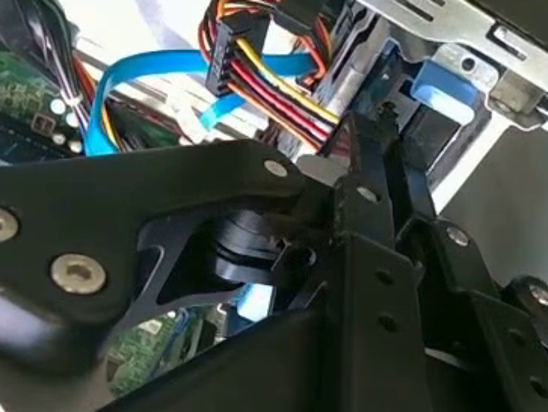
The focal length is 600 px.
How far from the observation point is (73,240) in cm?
8.1

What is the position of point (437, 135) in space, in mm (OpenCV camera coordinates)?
(45, -19, 160)

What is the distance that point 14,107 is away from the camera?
324 millimetres

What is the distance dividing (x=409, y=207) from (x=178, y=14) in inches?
8.31

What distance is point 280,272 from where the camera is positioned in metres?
0.114

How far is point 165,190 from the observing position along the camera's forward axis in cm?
9.8

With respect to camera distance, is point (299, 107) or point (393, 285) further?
point (299, 107)

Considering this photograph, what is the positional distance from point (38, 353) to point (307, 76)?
0.155 meters

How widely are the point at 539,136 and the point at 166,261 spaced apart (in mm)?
191

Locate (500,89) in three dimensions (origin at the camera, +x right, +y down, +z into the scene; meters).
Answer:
(0.060, -0.031, 0.152)

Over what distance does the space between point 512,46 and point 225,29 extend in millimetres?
71

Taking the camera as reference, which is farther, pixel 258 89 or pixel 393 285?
pixel 258 89

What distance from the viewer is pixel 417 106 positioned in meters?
0.157

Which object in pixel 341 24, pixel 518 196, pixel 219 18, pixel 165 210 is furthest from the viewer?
pixel 518 196

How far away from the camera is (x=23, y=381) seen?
0.073 meters

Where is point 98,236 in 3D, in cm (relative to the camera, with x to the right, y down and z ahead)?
(-2.3, 0.4, 8.4)

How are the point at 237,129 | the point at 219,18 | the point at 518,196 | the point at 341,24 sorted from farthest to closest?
the point at 237,129, the point at 518,196, the point at 341,24, the point at 219,18

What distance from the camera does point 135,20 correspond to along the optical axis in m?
0.311

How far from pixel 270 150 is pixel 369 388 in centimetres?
6.1

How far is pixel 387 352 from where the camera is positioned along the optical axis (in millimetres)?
79

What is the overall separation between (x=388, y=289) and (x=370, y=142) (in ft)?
0.206

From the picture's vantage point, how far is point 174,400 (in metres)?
0.070

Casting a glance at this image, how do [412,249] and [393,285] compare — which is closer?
[393,285]
